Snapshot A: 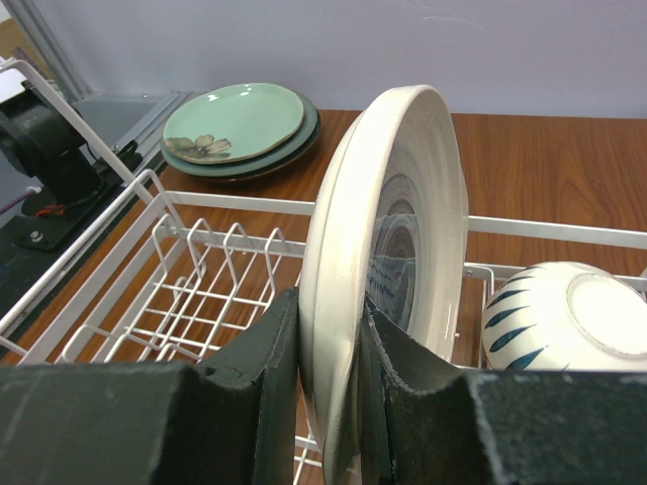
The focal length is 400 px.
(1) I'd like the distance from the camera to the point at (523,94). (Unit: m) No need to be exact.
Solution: Roughly 0.56 metres from the viewpoint.
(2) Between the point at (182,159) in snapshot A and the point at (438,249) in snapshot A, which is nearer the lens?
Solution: The point at (438,249) in snapshot A, by the look of it.
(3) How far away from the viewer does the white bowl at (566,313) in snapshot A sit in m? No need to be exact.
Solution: Roughly 0.23 metres.
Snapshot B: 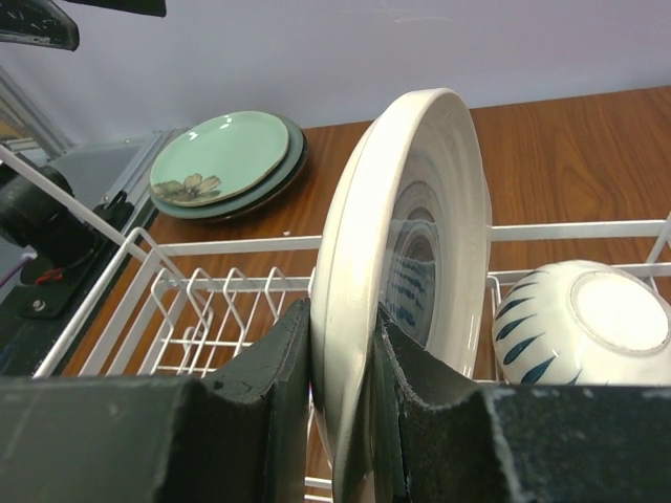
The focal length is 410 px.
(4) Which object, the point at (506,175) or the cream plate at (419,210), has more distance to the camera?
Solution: That would be the point at (506,175).
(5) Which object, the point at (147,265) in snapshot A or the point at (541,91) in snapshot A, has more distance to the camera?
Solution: The point at (541,91) in snapshot A sits farther back.
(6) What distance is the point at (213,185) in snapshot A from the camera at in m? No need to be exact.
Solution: The camera is 0.54 metres from the point at (213,185) in snapshot A.
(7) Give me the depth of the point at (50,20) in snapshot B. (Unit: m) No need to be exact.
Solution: It's 0.19 metres away.
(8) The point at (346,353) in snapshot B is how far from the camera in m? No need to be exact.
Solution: Maybe 0.11 metres.
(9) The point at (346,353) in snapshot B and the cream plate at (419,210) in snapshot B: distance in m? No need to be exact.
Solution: Roughly 0.11 metres in a straight line.
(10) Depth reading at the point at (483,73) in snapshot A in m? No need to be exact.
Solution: Around 0.56 metres.
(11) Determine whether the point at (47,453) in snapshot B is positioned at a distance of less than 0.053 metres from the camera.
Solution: yep
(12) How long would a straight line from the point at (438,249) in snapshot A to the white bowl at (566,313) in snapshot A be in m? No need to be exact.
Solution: approx 0.08 metres
